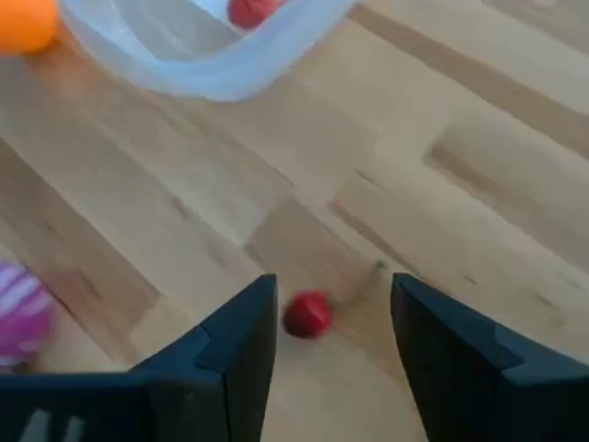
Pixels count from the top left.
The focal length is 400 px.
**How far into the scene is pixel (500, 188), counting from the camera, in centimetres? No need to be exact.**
19 cm

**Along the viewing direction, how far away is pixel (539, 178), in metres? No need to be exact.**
0.18 m

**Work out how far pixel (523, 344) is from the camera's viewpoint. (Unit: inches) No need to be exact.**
3 in

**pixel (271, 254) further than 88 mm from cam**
yes

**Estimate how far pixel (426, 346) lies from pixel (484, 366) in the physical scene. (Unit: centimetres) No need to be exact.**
2 cm

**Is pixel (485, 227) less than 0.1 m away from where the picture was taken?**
no

